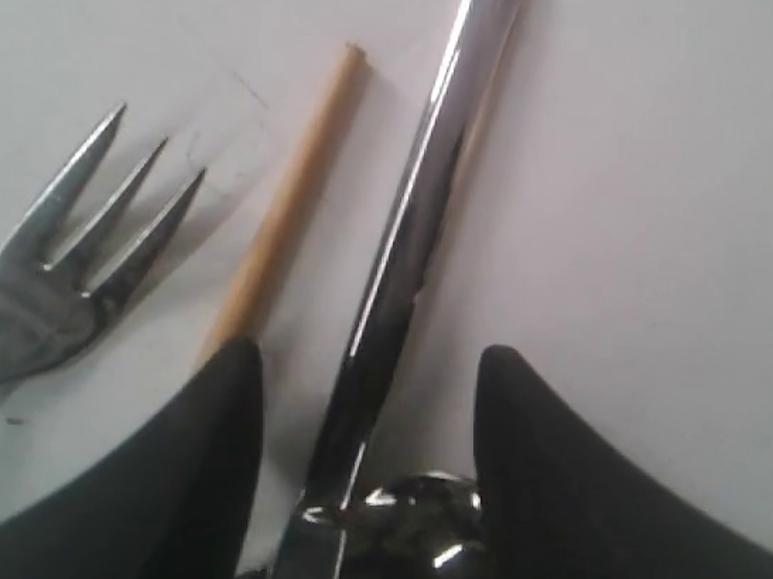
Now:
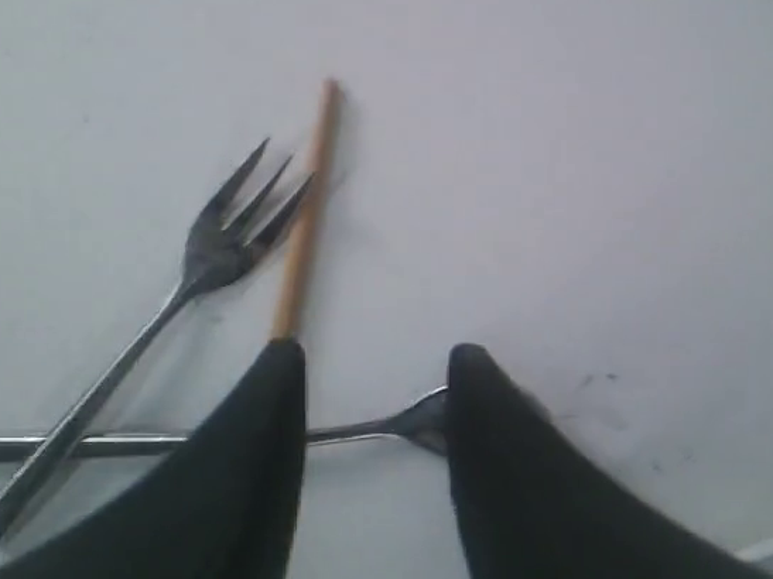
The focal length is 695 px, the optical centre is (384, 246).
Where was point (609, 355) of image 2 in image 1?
[673, 421]
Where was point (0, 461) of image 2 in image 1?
out of view
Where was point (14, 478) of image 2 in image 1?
out of view
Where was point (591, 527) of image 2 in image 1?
on the gripper
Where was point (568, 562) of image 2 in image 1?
on the gripper
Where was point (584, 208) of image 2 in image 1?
[632, 195]
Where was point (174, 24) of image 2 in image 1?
out of view
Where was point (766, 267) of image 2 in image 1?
out of view
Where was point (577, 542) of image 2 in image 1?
on the gripper
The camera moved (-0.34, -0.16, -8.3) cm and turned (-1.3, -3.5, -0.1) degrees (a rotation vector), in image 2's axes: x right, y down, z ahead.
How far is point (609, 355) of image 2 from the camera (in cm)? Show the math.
Match in image 1: (673, 421)
Lens distortion: small
Without the rotation = (673, 421) rotated by (1.3, 3.5, 0.1) degrees = (722, 409)
Disparity in x = 722 - 609 = 113 px
Pixels from centre = 722 - 384 = 338 px
Depth = (focal length * move right - pixels from centre * move ahead) / disparity = (695 * (-0.34) - 338 * (-8.3)) / 113 = (-236.3 - (-2805.4)) / 113 = 2569.1 / 113 = 22.7 cm
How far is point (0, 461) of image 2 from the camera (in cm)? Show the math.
Match in image 1: out of view, so can't triangulate
Depth by eye: about 22.7 cm
